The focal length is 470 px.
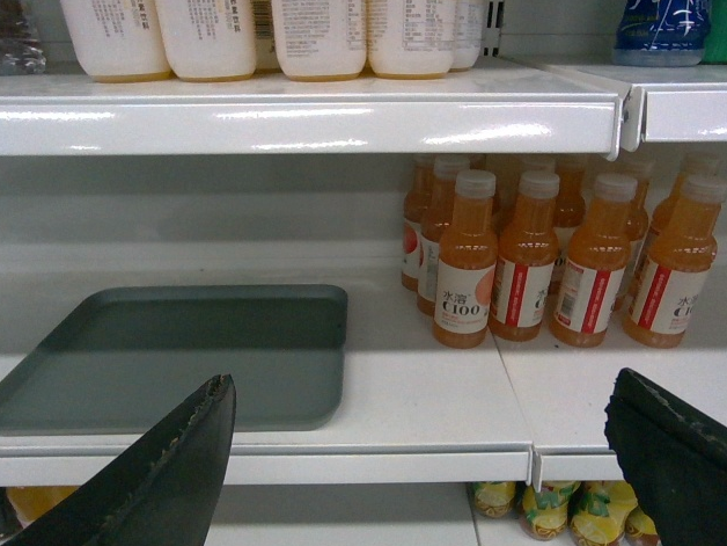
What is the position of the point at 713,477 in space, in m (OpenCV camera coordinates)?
(0.055, 0.032, 0.070)

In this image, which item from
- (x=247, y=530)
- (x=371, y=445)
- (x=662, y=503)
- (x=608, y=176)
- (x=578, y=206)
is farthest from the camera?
(x=247, y=530)

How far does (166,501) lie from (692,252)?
1.809 feet

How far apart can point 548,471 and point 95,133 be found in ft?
1.42

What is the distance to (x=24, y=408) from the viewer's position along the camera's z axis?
0.45 m

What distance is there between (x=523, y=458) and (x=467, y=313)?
16.0 centimetres

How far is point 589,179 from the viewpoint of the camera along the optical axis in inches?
21.64

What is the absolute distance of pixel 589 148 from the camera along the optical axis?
0.27 meters

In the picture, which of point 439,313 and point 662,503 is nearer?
point 662,503

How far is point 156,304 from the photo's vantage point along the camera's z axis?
62.1cm

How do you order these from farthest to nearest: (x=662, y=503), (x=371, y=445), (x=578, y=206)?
(x=578, y=206) > (x=371, y=445) > (x=662, y=503)

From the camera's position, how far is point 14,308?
0.62 meters

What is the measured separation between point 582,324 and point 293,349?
33.0cm

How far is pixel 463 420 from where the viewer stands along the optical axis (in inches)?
17.03

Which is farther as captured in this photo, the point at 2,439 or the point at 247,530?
the point at 247,530

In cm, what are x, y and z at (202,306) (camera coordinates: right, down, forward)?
(-21.2, 4.4, 61.2)

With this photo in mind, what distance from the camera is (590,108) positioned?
0.854ft

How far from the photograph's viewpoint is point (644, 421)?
0.08 meters

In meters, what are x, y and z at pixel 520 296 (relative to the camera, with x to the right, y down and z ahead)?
(0.176, 0.026, 0.516)

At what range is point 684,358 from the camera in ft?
1.67

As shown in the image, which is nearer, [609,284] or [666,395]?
[666,395]

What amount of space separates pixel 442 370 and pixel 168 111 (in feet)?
1.19

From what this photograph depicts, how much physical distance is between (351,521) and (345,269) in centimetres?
35.9
